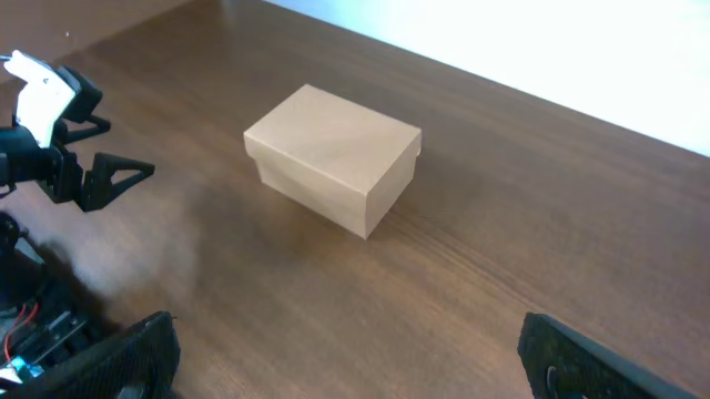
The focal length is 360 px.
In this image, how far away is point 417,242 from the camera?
48.9cm

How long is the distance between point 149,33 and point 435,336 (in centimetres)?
94.3

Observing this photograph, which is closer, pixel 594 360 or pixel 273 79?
pixel 594 360

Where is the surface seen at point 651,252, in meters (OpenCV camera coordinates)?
(0.397, 0.072, 0.472)

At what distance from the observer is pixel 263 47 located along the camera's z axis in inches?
32.52

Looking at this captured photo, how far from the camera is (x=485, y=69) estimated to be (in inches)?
28.44

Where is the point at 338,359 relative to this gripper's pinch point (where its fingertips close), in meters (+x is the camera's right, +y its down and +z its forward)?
(-0.014, 0.144, 0.302)

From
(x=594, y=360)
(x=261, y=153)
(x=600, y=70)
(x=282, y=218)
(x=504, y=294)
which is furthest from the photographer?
(x=600, y=70)

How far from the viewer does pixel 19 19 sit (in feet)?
2.45

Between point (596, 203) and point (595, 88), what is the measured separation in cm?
23.3

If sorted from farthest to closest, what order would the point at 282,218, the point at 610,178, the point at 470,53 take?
the point at 470,53 > the point at 610,178 > the point at 282,218

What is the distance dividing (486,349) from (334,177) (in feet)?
0.85

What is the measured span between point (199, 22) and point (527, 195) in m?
0.87

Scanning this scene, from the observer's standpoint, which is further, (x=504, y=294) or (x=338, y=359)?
(x=504, y=294)

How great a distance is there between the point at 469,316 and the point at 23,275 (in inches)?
19.89

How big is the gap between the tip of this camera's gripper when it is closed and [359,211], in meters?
0.35

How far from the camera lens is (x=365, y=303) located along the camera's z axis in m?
0.44

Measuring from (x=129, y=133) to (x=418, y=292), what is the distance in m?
0.57

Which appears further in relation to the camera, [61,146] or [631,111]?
[631,111]

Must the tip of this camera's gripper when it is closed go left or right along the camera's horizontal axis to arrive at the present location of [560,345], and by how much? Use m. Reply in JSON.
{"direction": "right", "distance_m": 0.046}

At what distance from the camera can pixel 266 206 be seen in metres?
0.53

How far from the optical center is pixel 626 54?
56.7 centimetres

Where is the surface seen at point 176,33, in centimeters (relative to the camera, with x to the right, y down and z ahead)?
(-42.9, -40.4, 87.6)

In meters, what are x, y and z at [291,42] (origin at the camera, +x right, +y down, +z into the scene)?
(-0.141, -0.364, 0.838)

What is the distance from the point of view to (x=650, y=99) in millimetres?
583

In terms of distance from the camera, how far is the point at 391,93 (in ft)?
2.31

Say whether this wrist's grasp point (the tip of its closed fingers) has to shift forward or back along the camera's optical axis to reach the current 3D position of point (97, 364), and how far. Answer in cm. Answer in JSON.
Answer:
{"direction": "back", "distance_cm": 2.9}
